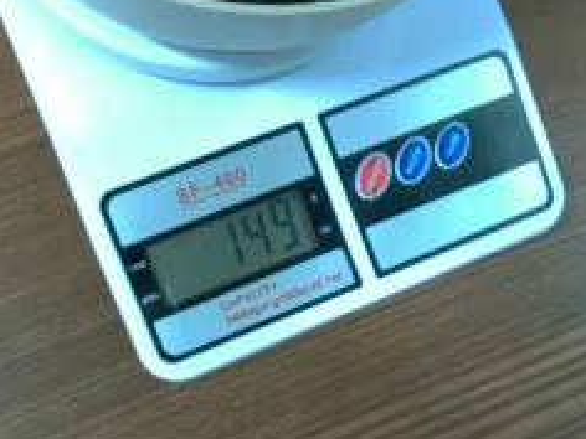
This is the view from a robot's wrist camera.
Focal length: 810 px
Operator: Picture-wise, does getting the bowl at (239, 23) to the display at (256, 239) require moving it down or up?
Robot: Down
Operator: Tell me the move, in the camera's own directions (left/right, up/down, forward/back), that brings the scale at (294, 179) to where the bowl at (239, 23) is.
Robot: Left 0.013 metres, up 0.023 metres, back 0.076 metres
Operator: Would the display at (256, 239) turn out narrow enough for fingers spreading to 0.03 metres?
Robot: Yes
